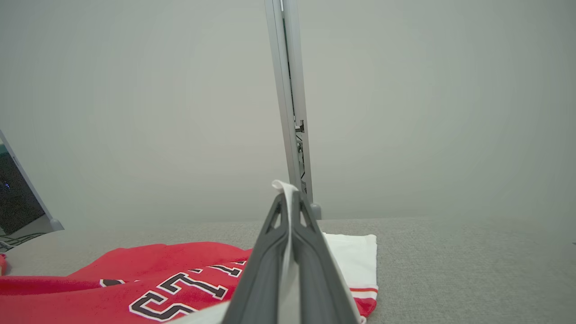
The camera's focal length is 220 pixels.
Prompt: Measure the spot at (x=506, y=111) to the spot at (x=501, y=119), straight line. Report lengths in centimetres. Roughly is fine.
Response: Straight line: 2 centimetres.

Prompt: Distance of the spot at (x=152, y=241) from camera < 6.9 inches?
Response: no

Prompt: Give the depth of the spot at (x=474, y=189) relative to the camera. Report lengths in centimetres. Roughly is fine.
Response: I'd estimate 59 centimetres.

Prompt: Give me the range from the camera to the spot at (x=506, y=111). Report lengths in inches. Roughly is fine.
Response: The depth is 20 inches.

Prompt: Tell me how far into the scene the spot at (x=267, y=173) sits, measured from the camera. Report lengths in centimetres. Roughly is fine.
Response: Around 66 centimetres.

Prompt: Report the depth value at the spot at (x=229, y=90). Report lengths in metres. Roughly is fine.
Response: Around 0.57 metres.

